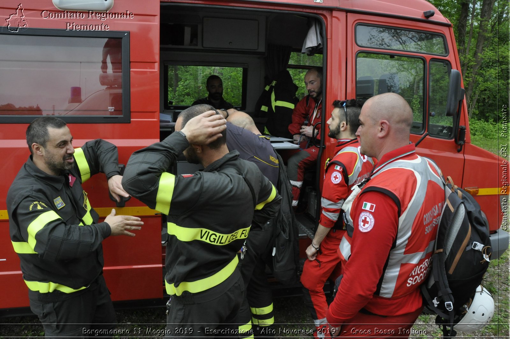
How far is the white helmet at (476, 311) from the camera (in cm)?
208.6
